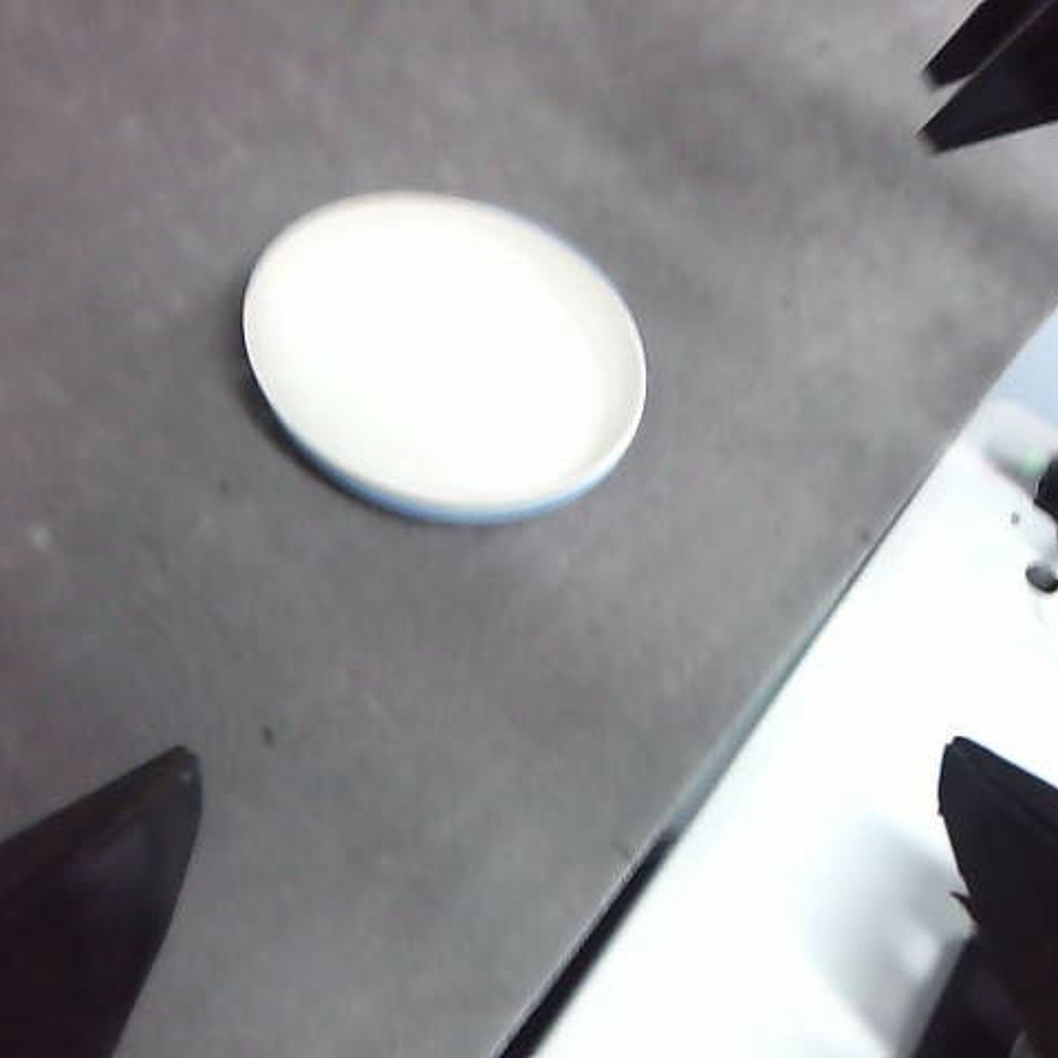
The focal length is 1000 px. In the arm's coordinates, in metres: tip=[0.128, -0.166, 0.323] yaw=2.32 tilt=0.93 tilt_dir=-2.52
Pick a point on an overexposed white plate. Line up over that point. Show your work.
Overexposed white plate: pixel (441, 355)
Going straight down, the gripper lands at: (439, 1038)
Offset right in the picture ≈ -0.022 m
Offset up in the picture ≈ 0.318 m
Picture right, in the arm's axes = (cos(yaw), sin(yaw)) = (cos(2.32), sin(2.32)) = (-0.681, 0.732)
Picture up, in the arm's axes = (-sin(yaw), cos(yaw)) = (-0.732, -0.681)
Move = offset right × picture right + offset up × picture up = -0.022 × (-0.681, 0.732) + 0.318 × (-0.732, -0.681) = (-0.218, -0.233) m
New position = tip + move = (0.128, -0.166) + (-0.218, -0.233) = (-0.090, -0.399) m
Length of the move = √((-0.218)² + (-0.233)²) = 0.319 m
Lined up to begin with (within 0.02 m)? 0.319 ≥ 0.02, so no
